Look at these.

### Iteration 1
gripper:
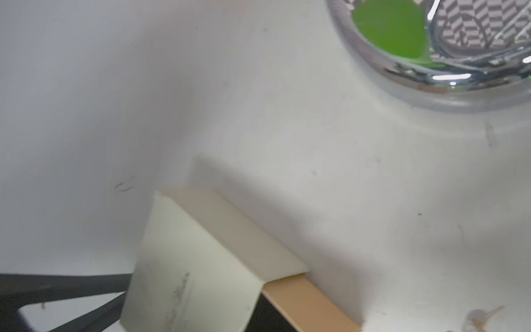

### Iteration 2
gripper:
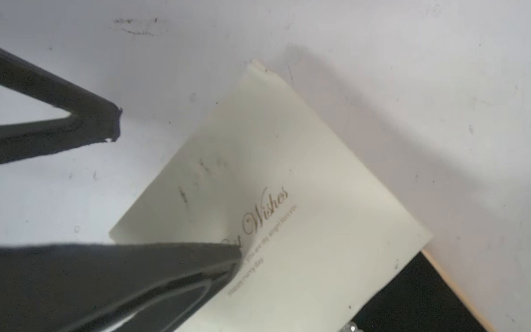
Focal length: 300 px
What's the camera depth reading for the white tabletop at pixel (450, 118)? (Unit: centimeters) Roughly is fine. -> 13 cm.
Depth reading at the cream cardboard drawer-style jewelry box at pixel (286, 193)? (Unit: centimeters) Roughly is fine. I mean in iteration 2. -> 11 cm.
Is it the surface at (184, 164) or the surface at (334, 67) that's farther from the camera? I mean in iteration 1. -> The surface at (184, 164).
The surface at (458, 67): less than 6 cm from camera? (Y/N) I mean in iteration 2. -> N.
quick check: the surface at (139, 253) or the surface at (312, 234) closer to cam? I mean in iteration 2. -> The surface at (139, 253).
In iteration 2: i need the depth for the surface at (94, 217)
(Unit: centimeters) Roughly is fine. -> 18 cm.
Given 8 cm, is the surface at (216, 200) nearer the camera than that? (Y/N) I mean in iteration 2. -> N.
